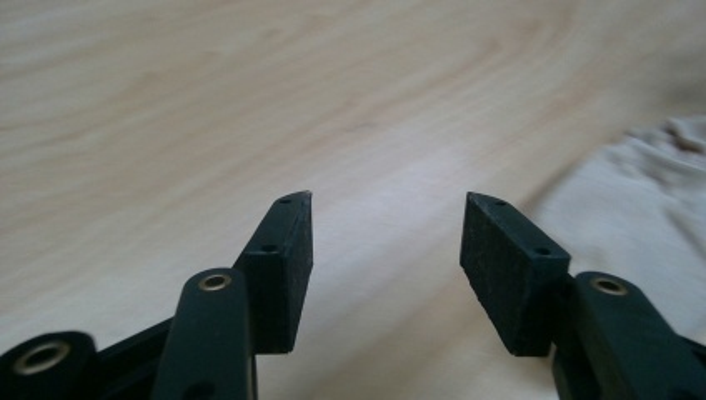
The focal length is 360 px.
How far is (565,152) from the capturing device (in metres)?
0.21

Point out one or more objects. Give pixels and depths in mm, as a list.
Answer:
- cloth [641, 192]: 193 mm

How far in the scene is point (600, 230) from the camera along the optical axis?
0.18m

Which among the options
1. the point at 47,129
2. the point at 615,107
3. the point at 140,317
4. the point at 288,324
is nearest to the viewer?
the point at 288,324

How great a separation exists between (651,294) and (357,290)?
0.434 feet

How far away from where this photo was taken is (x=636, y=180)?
0.643 feet

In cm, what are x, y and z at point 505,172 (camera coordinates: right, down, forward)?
(8.6, -1.6, 20.3)

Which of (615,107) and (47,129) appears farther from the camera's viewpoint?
(615,107)

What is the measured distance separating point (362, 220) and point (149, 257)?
0.10 m

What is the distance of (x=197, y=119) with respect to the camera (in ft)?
0.70

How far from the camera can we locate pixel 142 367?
6.4 centimetres

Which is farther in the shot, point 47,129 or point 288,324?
point 47,129

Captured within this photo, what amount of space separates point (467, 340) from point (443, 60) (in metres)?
0.19

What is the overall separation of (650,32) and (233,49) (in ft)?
1.08

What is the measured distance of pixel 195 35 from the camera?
0.845 feet

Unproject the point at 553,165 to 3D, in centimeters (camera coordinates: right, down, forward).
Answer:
(11.5, -2.0, 20.7)

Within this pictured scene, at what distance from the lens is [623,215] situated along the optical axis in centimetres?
18.5

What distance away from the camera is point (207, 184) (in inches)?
7.41
